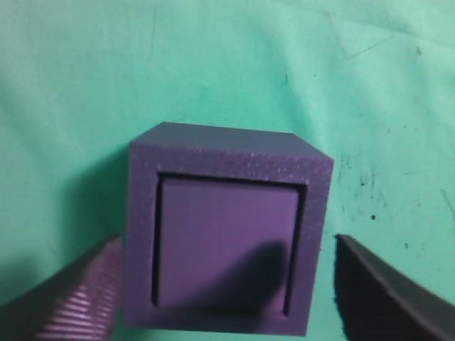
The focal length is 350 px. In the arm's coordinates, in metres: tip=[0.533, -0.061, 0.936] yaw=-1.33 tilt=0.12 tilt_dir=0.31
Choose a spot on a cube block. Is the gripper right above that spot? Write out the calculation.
Cube block: pixel (220, 213)
Where the gripper would land: (225, 203)
Error right in the image ≈ -0.002 m
Error up in the image ≈ -0.005 m
Image right, in the arm's axes = (cos(yaw), sin(yaw)) = (cos(-1.33), sin(-1.33)) = (0.238, -0.971)
Image up, in the arm's axes = (-sin(yaw), cos(yaw)) = (0.971, 0.238)
Move = error right × image right + error up × image up = -0.002 × (0.238, -0.971) + (-0.005) × (0.971, 0.238) = (-0.005, 0.001) m
Goal = tip + move = (0.533, -0.061) + (-0.005, 0.001) = (0.528, -0.060) m
Length of the move = √((-0.005)² + 0.001²) = 0.005 m
Lined up (within 0.02 m)? 0.005 < 0.02, so yes
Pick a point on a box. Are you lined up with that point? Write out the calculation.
Box: pixel (227, 241)
Where the gripper would land: (225, 203)
Error right in the image ≈ 0.001 m
Error up in the image ≈ -0.017 m
Image right, in the arm's axes = (cos(yaw), sin(yaw)) = (cos(-1.33), sin(-1.33)) = (0.238, -0.971)
Image up, in the arm's axes = (-sin(yaw), cos(yaw)) = (0.971, 0.238)
Move = error right × image right + error up × image up = 0.001 × (0.238, -0.971) + (-0.017) × (0.971, 0.238) = (-0.016, -0.005) m
Goal = tip + move = (0.533, -0.061) + (-0.016, -0.005) = (0.517, -0.066) m
Length of the move = √((-0.016)² + (-0.005)²) = 0.017 m
Lined up (within 0.02 m)? 0.017 < 0.02, so yes
